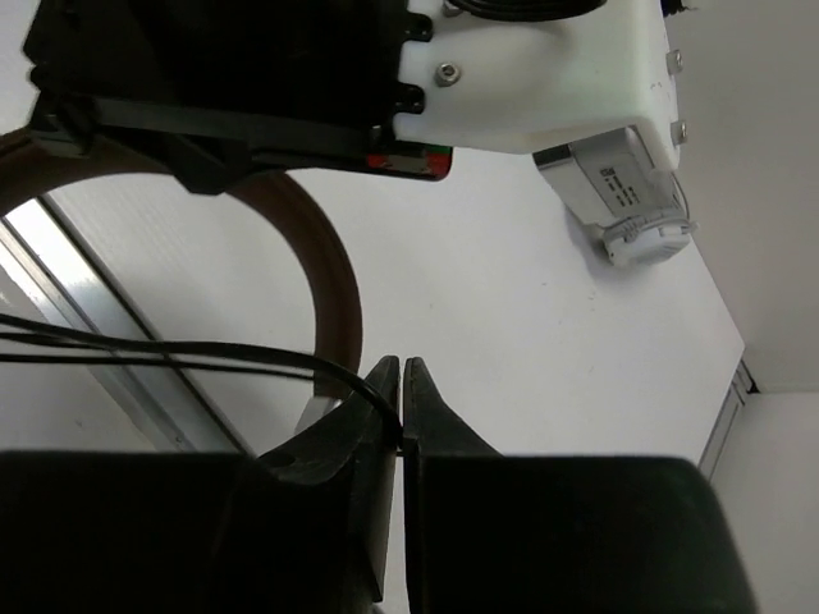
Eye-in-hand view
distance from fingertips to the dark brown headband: 132 millimeters
